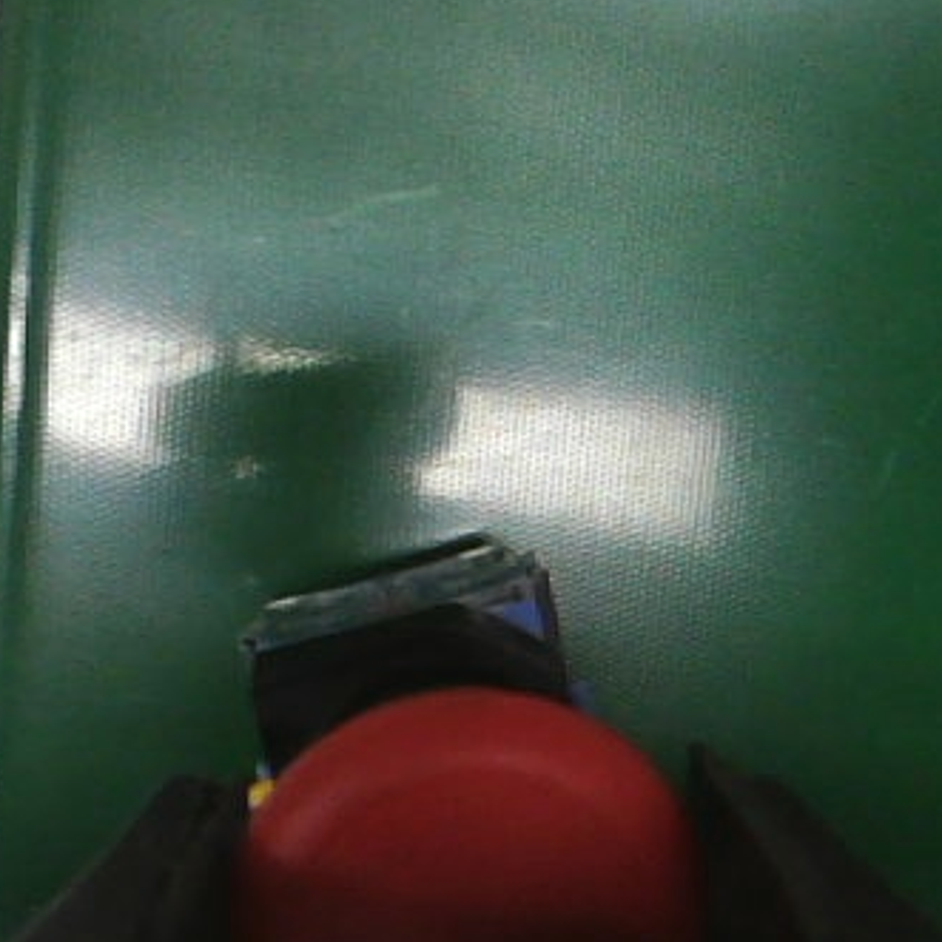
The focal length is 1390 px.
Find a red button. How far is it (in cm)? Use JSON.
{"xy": [468, 877], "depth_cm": 11.4}
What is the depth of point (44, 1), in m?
0.18
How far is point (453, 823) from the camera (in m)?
0.11
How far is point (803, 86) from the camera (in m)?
0.19
